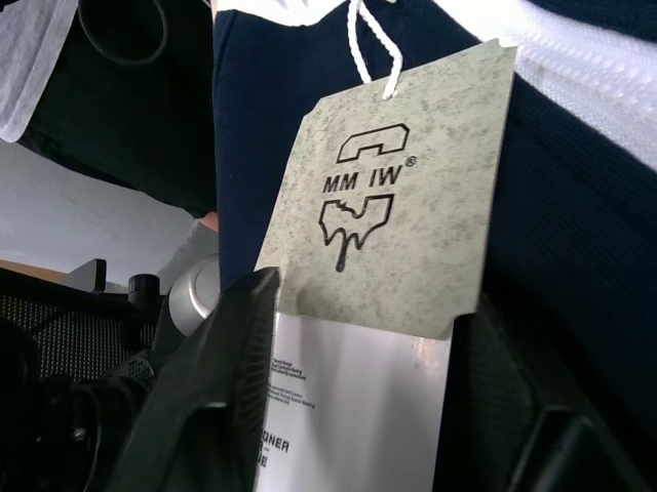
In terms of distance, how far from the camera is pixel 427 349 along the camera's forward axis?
77mm

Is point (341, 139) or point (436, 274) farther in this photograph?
point (341, 139)

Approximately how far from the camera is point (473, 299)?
0.074 metres

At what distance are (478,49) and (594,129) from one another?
0.108 ft

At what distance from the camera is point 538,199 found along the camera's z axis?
0.077 metres

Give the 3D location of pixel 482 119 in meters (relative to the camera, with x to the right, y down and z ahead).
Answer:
(0.034, -0.026, 0.084)

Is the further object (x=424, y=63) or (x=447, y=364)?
(x=424, y=63)

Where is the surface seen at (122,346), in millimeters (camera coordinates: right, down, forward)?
(-258, 133, 518)

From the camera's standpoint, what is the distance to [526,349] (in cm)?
6.7

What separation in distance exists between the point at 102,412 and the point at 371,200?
10.33 inches

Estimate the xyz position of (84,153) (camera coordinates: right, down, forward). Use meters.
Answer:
(-0.364, -0.140, 0.615)

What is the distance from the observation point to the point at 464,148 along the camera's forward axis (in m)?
0.084

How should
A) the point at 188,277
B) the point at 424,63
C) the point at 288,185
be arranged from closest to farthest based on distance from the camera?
the point at 424,63, the point at 288,185, the point at 188,277

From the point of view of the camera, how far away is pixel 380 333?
84 millimetres

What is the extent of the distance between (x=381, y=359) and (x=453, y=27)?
0.082 meters

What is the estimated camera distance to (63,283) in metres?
0.619

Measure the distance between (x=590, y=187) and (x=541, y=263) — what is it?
1.6 cm

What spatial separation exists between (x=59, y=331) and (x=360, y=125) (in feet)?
1.695

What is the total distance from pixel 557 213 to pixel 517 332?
2.4 cm

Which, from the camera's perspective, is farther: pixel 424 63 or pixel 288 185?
pixel 288 185

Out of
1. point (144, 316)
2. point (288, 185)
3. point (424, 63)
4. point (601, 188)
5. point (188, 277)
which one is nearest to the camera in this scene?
point (601, 188)

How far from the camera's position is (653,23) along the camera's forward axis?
7.2cm

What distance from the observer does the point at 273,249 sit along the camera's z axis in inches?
4.75
